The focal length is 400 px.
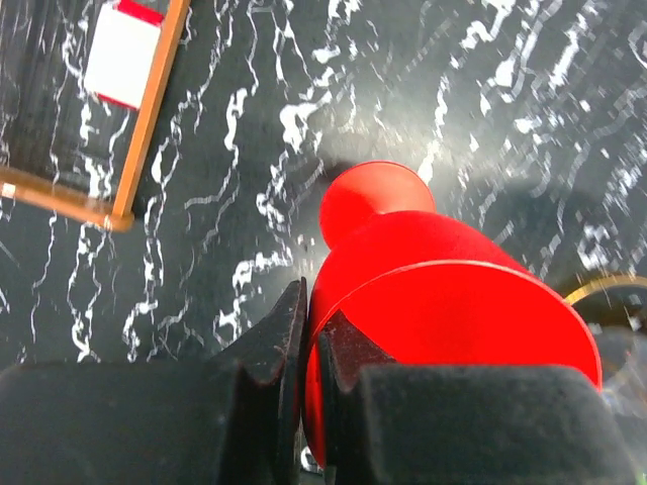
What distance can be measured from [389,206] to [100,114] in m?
0.270

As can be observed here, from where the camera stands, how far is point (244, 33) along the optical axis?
0.331 m

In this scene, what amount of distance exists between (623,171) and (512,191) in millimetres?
105

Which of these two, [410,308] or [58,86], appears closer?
[410,308]

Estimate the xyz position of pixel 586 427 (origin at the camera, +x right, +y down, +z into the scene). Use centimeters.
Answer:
(2.1, 1.4, 3.0)

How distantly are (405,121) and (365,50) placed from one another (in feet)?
0.229

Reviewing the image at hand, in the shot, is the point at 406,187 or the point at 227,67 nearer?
the point at 406,187

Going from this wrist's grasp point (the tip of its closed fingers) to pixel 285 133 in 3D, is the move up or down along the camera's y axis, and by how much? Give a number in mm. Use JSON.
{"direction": "up", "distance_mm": 118}

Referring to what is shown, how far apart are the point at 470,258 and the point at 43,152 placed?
38.8 centimetres

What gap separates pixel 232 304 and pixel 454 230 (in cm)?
30.8

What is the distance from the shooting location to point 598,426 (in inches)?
1.22

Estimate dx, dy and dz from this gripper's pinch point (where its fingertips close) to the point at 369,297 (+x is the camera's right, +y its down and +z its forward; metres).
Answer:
(0.024, 0.003, 0.015)

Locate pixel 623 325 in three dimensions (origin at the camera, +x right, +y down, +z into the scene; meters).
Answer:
(0.312, 0.082, 0.398)

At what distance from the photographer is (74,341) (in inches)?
15.82

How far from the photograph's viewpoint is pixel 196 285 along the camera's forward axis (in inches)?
15.26

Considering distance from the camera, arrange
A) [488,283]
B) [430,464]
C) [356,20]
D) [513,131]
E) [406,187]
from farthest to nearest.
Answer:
[513,131] > [356,20] > [406,187] > [488,283] > [430,464]

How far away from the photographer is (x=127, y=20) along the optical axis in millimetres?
309

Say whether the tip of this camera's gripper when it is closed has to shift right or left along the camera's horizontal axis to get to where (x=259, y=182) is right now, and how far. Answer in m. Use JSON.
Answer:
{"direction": "left", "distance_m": 0.050}

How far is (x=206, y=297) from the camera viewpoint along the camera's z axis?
391mm

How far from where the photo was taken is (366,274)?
104 millimetres

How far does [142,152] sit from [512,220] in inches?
13.38

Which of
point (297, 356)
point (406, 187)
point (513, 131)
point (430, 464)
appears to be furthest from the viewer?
point (513, 131)

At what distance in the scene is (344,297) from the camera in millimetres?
101

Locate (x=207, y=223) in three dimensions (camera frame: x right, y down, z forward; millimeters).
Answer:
(-102, -20, 372)

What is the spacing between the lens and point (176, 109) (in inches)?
13.59

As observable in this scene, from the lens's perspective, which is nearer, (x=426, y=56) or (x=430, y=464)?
(x=430, y=464)

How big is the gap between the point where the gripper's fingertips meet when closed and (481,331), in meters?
0.066
